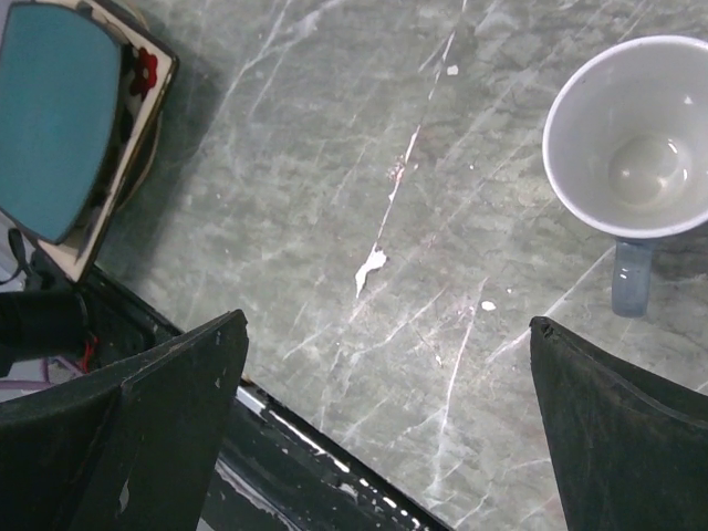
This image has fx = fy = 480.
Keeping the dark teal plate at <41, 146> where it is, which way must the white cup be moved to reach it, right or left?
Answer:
left
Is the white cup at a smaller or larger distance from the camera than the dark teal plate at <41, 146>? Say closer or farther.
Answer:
closer
